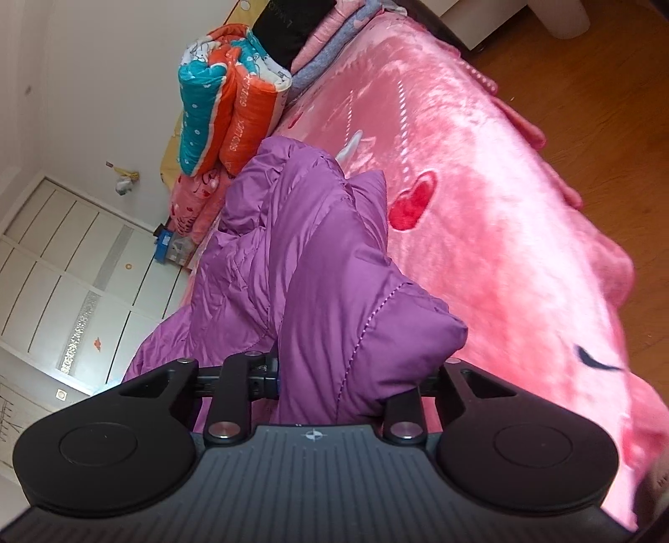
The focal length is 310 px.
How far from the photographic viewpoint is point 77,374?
172.6 centimetres

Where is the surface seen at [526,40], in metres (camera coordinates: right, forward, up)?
(0.765, 0.775, 0.902)

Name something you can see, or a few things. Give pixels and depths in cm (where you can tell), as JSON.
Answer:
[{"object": "white wardrobe", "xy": [63, 271], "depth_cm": 195.4}, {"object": "pink plush bedspread", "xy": [501, 209]}]

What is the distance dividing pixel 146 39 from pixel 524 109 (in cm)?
191.5

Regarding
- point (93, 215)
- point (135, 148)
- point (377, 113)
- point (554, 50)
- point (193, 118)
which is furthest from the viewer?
point (93, 215)

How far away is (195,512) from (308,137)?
693mm

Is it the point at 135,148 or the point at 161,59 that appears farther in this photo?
the point at 135,148

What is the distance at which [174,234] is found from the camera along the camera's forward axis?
7.653 ft

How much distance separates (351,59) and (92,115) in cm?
206.3

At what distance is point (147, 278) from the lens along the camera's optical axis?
96.67 inches

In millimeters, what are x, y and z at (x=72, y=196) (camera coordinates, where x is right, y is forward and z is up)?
(-2497, 2215, 744)

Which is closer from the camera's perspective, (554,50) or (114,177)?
(554,50)

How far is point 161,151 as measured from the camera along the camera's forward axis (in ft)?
6.163

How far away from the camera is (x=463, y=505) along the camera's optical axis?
4.0 cm

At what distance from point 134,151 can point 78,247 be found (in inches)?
42.04

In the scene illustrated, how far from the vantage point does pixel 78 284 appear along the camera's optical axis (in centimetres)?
201.4

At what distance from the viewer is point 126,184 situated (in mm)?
2039

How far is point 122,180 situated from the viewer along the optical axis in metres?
2.074
